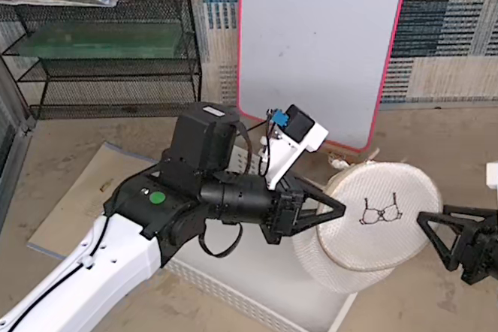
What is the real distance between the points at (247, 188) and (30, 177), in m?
0.674
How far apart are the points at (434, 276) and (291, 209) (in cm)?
45.4
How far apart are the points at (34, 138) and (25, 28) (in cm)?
23.9
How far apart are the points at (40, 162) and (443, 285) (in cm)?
80.4
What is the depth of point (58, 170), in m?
1.139
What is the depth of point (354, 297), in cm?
86.8
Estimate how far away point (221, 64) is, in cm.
117.9
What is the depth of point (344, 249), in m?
0.715
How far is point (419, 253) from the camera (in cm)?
73.9
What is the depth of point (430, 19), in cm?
111.6
